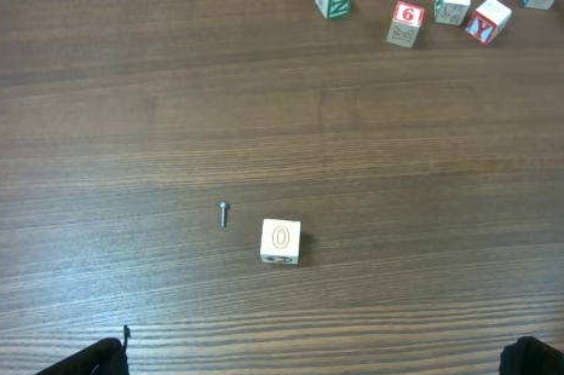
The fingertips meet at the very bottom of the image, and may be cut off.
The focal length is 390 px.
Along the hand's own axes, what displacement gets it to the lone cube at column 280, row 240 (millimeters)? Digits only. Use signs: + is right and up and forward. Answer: -34, -82, 206
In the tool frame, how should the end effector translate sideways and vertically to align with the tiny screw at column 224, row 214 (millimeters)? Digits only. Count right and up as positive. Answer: -87, -78
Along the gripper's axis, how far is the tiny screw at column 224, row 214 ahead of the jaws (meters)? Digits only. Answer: 0.25
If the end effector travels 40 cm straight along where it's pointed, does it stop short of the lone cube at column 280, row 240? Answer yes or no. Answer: no
